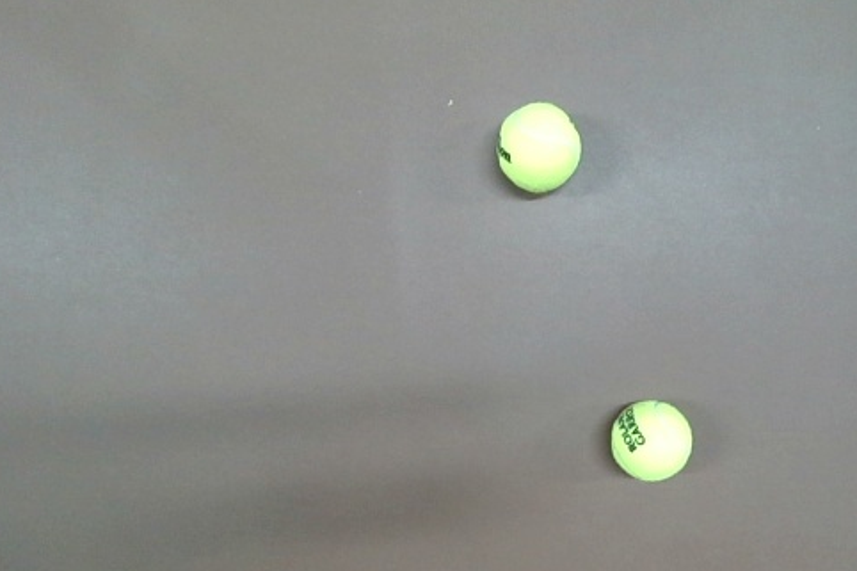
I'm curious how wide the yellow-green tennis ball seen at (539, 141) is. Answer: approx. 6.5 centimetres
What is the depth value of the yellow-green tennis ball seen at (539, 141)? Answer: approx. 52.9 centimetres
